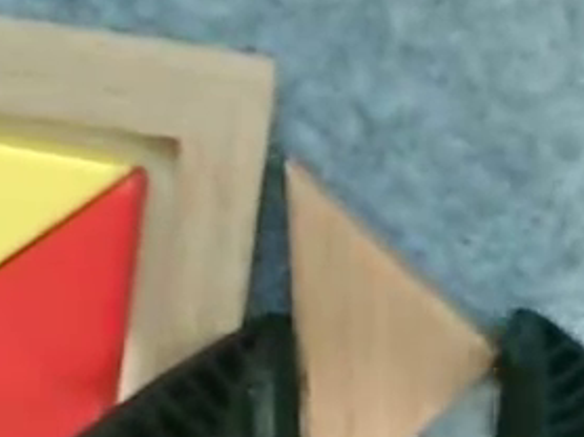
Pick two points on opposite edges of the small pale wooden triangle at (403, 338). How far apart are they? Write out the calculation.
True span ≈ 2.3 cm
Edge pixels: (299, 345), (483, 334)
Span in the image = sqrt((483 - 299)^2 + (345 - 334)^2) = 184 px
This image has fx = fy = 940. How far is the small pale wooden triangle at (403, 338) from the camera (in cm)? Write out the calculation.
Distance = focal length * true span / span in the image = 940 * 2.3 / 184 = 11.8 cm
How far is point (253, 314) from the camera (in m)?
0.118
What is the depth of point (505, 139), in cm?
11.6
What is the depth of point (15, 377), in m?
0.114
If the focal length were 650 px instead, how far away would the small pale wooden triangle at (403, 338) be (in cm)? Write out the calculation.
Distance = focal length * true span / span in the image = 650 * 2.3 / 184 = 8.1 cm
